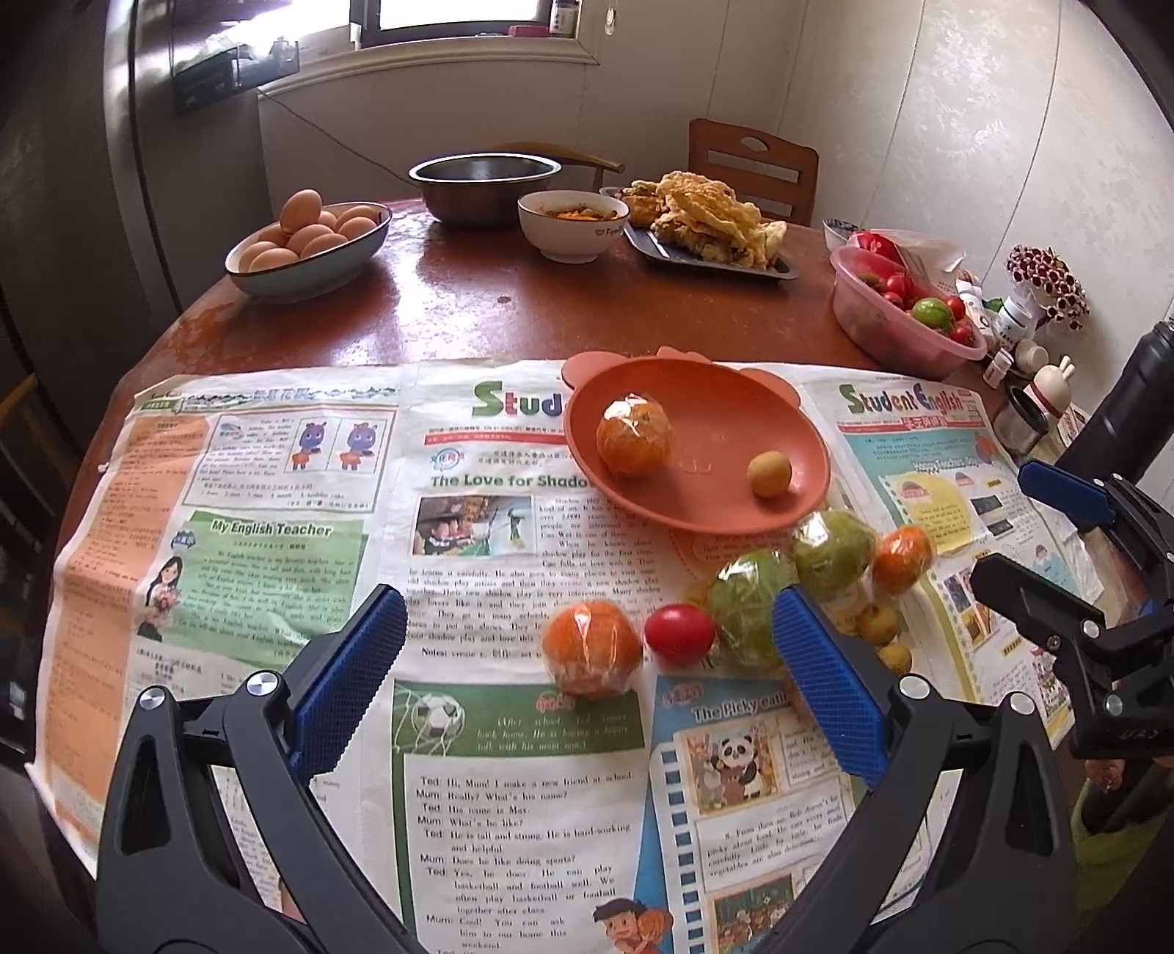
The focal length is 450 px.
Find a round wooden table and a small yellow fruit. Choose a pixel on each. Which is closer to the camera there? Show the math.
Round wooden table: at (478, 309), depth ≈ 35.4 cm
Small yellow fruit: at (769, 474), depth ≈ 23.6 cm
Depths: 23.6 < 35.4
Closer to the camera: small yellow fruit
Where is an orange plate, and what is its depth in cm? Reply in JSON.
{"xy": [734, 412], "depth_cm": 28.7}
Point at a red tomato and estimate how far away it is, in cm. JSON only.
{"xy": [679, 633], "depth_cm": 17.3}
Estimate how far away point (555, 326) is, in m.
0.35
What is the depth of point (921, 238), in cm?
40.2
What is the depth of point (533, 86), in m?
0.87
